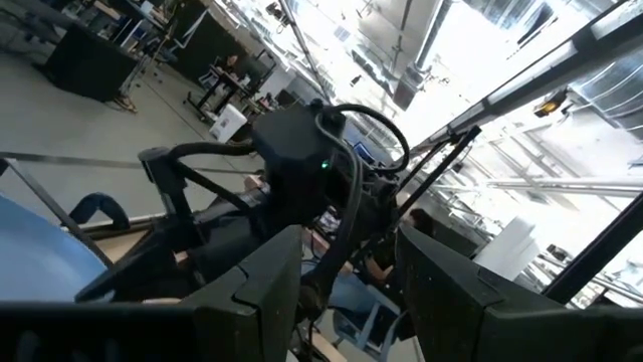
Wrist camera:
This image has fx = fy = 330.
Input: How far left/right must the TCP travel to sit in line with the blue plate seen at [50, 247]?
Output: To be in line with the blue plate, the fingertips should slide 25.4 centimeters left.
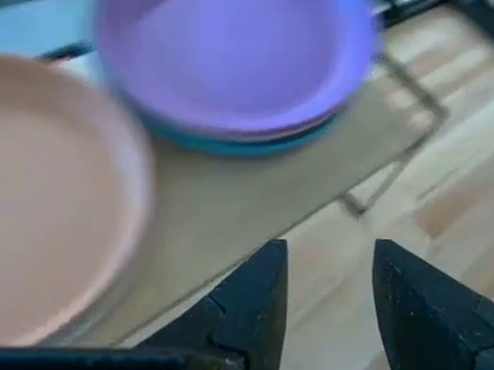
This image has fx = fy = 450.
Input: How far left/right must the TCP travel to sit in line with the terracotta plate seen at [0, 156]?
Output: To be in line with the terracotta plate seen at [0, 156], the fingertips should slide 19.4 centimeters left.
